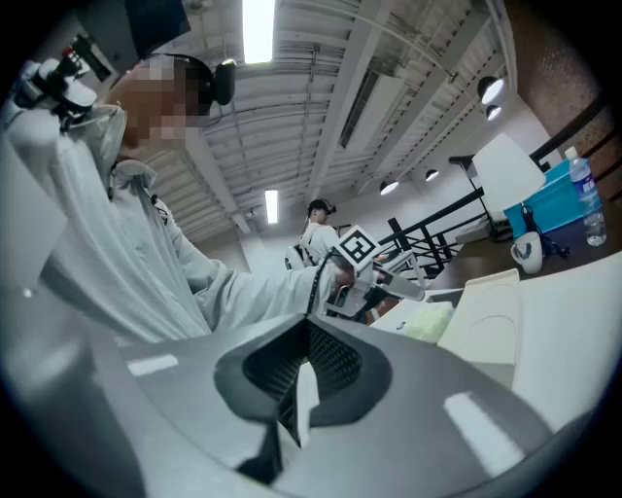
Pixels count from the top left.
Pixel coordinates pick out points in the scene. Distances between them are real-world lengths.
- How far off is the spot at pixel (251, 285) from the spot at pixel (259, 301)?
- Roughly 3.8 cm.
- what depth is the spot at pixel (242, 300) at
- Somewhere near 26.7 cm.
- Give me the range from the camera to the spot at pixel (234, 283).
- Depth: 28.9 cm.
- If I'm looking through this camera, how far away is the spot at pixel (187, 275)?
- Around 23.7 cm.
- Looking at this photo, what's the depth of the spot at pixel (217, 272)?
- Depth: 28.7 cm.
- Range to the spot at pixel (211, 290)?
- Maybe 25.5 cm.
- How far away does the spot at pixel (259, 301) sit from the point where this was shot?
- The spot at pixel (259, 301) sits about 27.1 cm away.
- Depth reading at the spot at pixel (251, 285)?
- I'd estimate 28.7 cm.
